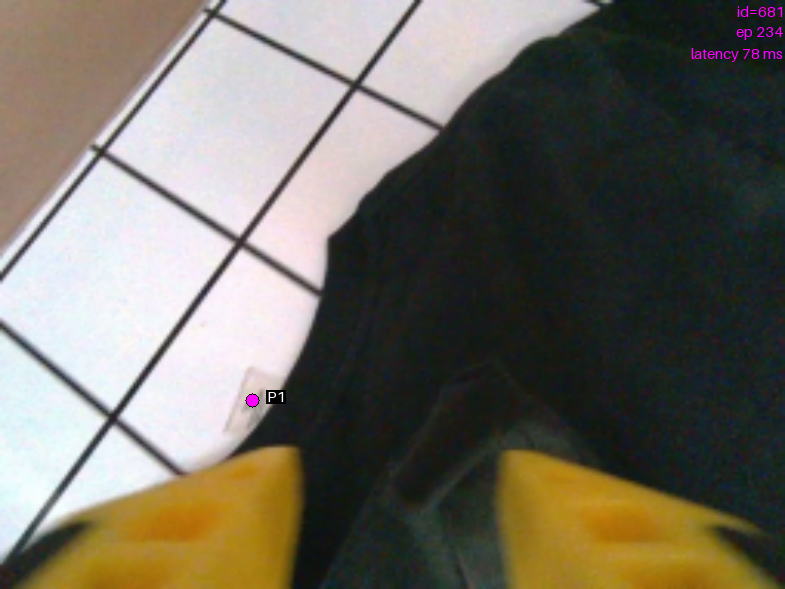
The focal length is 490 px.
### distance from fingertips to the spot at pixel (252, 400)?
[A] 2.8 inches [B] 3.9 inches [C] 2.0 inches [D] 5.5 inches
[D]

